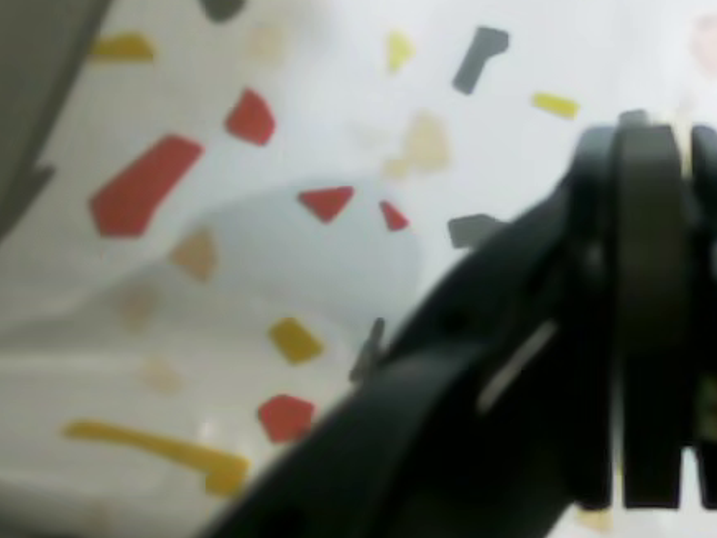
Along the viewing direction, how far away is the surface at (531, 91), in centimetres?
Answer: 17.7
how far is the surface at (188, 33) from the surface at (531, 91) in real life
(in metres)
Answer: 0.062
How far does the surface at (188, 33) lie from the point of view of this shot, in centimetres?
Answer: 16.9
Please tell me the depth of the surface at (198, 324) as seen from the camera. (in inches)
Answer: 7.0
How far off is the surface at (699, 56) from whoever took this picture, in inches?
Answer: 6.9
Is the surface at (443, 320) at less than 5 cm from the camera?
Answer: No.
